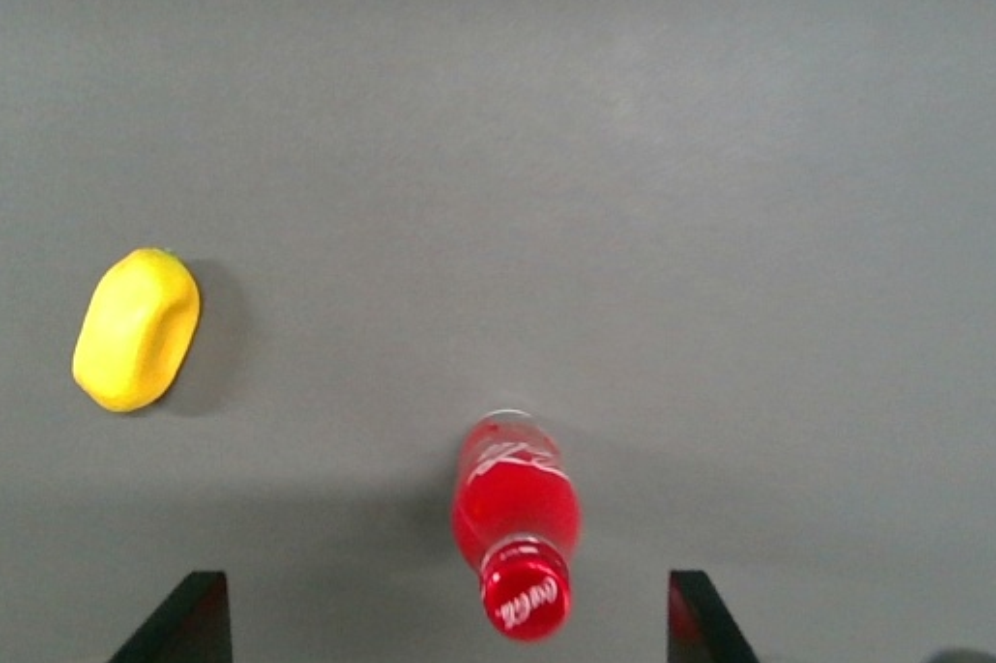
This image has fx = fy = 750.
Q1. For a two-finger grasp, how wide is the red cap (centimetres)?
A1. 2.4 centimeters

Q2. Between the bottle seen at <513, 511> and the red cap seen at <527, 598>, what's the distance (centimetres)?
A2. 4.3 centimeters

